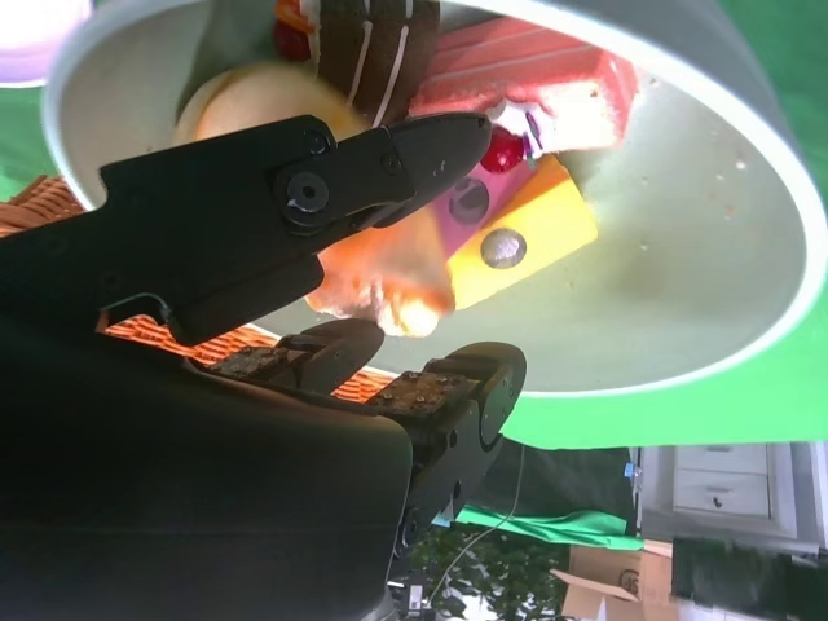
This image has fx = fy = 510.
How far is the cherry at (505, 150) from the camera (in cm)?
16.2
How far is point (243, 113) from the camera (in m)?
0.122
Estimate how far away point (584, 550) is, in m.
2.150
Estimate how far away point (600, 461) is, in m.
1.120
